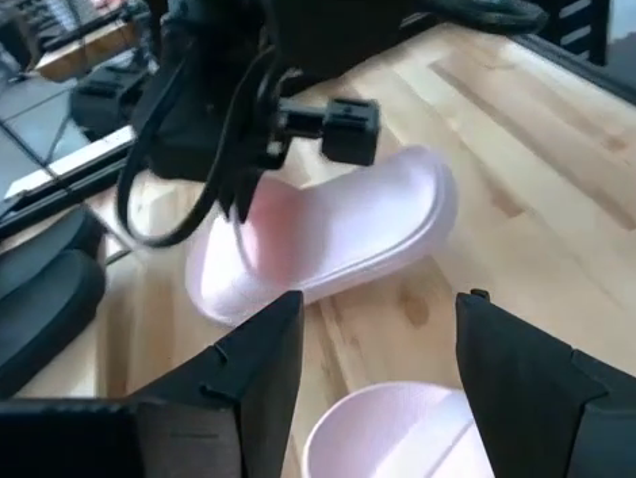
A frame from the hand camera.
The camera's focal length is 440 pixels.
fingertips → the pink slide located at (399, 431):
16.1 cm.
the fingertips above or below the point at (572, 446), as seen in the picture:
Above.
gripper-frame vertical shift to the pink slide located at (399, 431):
Down: 12.9 cm.
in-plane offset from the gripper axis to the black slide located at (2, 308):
Left: 30.3 cm, then down: 12.6 cm.
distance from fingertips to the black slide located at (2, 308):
40.0 cm.
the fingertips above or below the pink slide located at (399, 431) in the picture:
Above.
